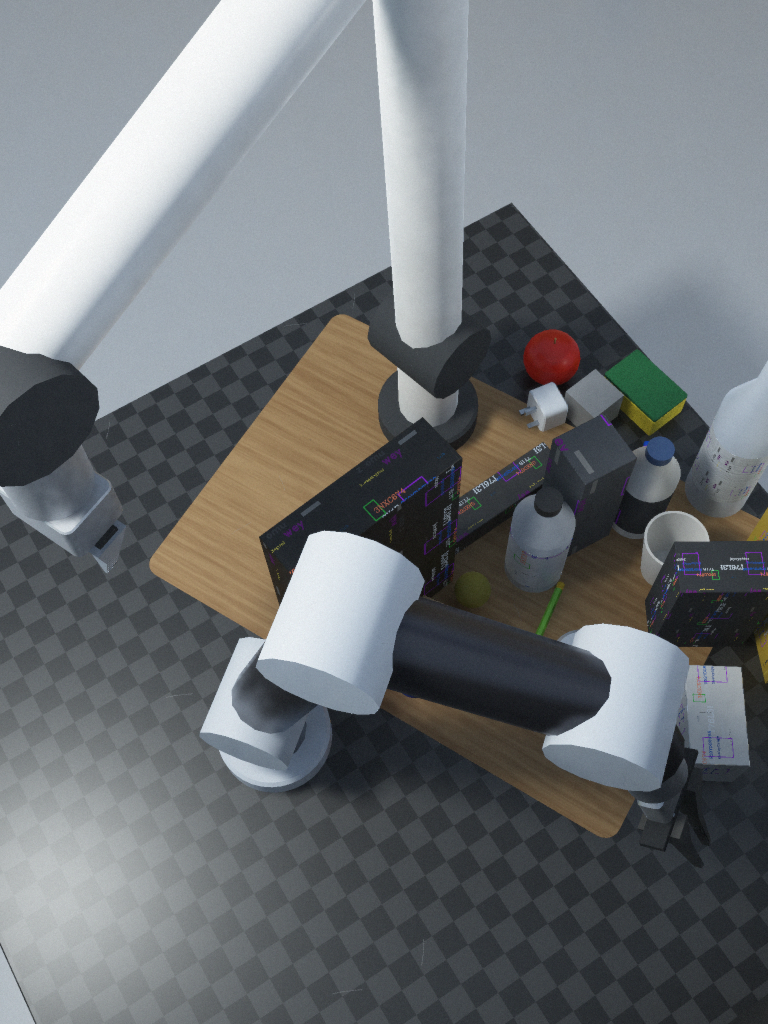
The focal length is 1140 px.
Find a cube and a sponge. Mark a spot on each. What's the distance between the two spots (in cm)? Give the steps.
Cube: pixel (592, 399), depth ~ 140.5 cm
Sponge: pixel (646, 392), depth ~ 142.0 cm
Gap across the image ~ 7.1 cm
Depth gap = 142.0 - 140.5 = 1.5 cm
Distance = sqrt(gap across the image**2 + depth gap**2) = sqrt(7.1**2 + 1.5**2) = 7.3 cm
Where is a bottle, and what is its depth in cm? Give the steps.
Pixel: (539, 541)
Opposite edges: (510, 531), (568, 547)
Apparent span = sqrt((568 - 510)**2 + (547 - 531)**2) = 60 px
Real span ~ 6.5 cm
Depth = focal length * real span / apparent span = 1140 * 6.5 / 60 = 123.5 cm
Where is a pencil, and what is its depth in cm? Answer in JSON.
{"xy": [550, 608], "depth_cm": 133.1}
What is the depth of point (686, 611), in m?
1.210
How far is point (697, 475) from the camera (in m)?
1.347
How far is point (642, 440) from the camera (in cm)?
143.6
